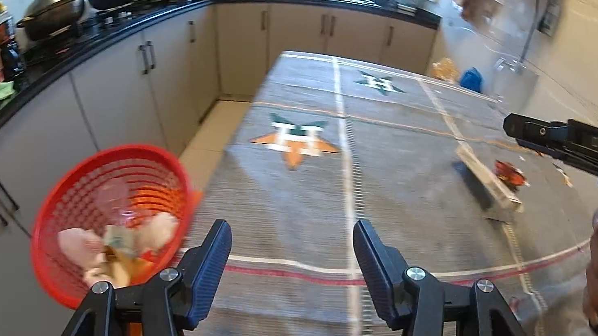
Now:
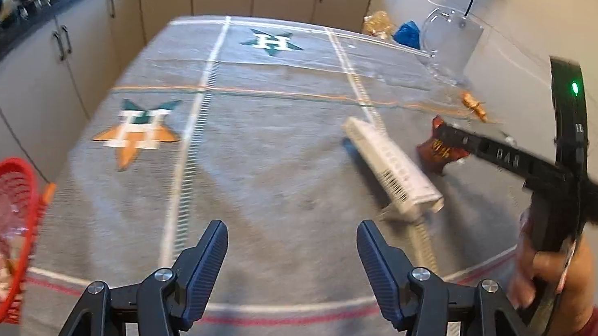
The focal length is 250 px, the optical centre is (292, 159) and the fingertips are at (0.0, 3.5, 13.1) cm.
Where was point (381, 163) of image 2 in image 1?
[486, 177]
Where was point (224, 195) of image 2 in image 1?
[387, 194]
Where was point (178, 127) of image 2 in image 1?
[334, 142]
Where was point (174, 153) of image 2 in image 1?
[339, 161]
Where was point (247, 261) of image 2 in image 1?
[413, 241]
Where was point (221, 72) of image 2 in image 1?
[351, 104]
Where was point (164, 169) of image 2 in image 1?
[333, 172]
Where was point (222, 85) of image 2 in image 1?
[357, 114]
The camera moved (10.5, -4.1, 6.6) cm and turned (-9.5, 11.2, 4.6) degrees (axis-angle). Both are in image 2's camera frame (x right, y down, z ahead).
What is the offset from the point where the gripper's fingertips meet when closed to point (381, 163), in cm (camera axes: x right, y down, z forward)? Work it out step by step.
In image 1: (486, 177)
Lens distortion: large, but it mostly cancels out here
Without the rotation = (486, 177) rotated by (9.5, -11.2, -4.6) degrees = (417, 124)
Disparity in y = 124 - 163 = -39 px
Pixels from centre = 124 - 159 = -35 px
Depth = (focal length * move down - pixels from centre * move ahead) / disparity = (250 * (-4.1) - (-35) * 6.6) / (-39) = (-1025 - (-231)) / (-39) = -794 / (-39) = 20.4 cm
Right of the camera ~ 7.5 cm
Down from the camera ~ 0.4 cm
Offset = (right, down, depth) - fingertips = (7.5, 0.4, 20.4) - (0.0, 3.5, 13.1) = (7.5, -3.1, 7.3) cm
Would closing now pinch that exact spot? no
